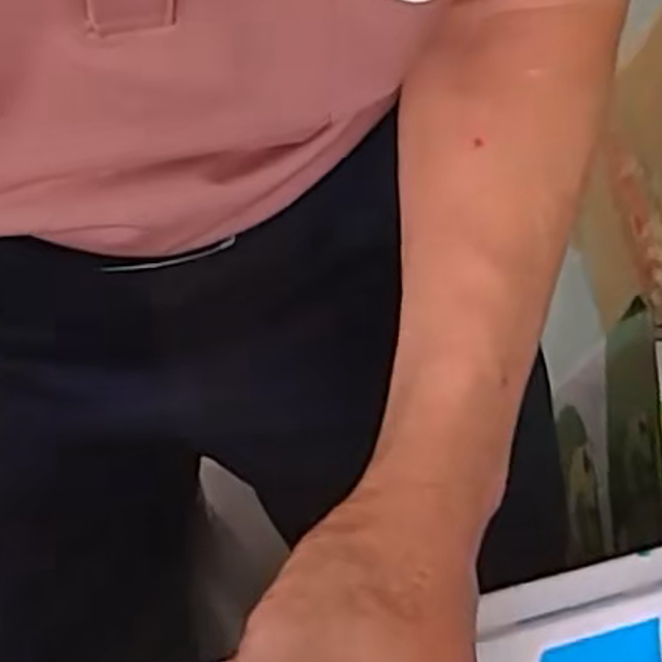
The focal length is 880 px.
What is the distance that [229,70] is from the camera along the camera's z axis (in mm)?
280

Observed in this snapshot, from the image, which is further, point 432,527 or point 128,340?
point 128,340

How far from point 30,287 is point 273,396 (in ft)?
0.48

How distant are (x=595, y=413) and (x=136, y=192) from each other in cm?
42.9

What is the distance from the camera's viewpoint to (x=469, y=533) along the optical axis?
32.7 centimetres

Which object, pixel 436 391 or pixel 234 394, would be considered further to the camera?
pixel 234 394

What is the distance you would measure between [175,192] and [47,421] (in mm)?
196

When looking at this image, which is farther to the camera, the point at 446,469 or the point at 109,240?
the point at 109,240

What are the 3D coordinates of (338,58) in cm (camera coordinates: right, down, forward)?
(0.2, -8.8, 27.4)

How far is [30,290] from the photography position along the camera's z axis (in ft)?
1.59

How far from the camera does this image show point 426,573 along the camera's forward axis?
12.04 inches

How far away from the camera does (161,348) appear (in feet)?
1.64

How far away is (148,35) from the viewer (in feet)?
0.86

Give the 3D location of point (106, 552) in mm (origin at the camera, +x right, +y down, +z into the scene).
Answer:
(-118, 113, 483)

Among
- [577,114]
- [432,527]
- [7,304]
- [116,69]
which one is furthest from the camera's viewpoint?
[7,304]

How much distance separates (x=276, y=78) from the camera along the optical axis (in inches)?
11.17

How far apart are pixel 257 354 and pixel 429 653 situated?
23.5 cm

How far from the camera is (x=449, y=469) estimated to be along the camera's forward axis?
1.049 ft

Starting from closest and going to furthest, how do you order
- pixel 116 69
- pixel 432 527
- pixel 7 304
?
pixel 116 69, pixel 432 527, pixel 7 304

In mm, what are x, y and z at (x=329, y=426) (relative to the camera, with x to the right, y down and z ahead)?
(-2, 49, 488)

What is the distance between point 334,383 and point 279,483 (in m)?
0.06

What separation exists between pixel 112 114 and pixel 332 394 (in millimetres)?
235

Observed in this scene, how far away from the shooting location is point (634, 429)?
21.87 inches
